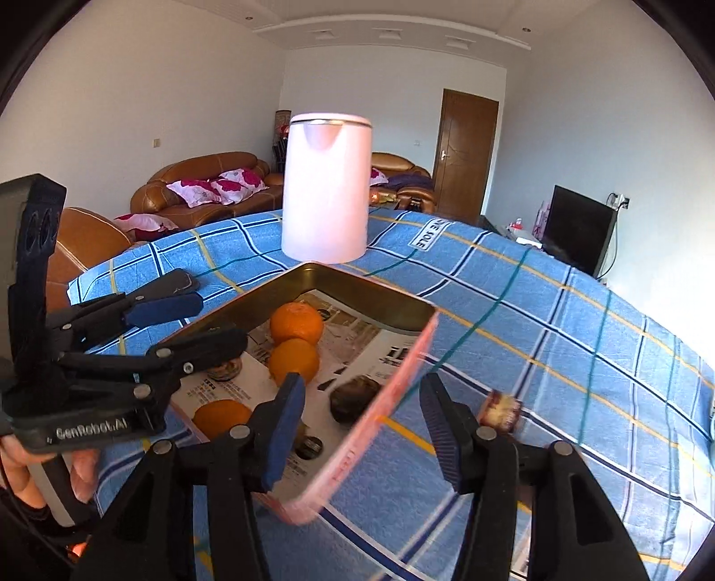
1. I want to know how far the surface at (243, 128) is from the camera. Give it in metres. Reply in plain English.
The estimated depth of the surface at (243, 128) from the camera is 2.926 metres.
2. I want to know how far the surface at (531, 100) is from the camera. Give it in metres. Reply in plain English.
The estimated depth of the surface at (531, 100) from the camera is 2.022 metres.
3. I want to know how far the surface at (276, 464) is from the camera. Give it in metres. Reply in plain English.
The estimated depth of the surface at (276, 464) from the camera is 0.072 metres.
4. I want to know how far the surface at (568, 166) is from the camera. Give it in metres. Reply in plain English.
The estimated depth of the surface at (568, 166) from the camera is 1.553 metres.
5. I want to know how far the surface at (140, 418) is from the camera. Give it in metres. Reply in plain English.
The estimated depth of the surface at (140, 418) from the camera is 0.066 metres.
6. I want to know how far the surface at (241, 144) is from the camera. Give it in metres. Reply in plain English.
The estimated depth of the surface at (241, 144) from the camera is 3.030 metres.
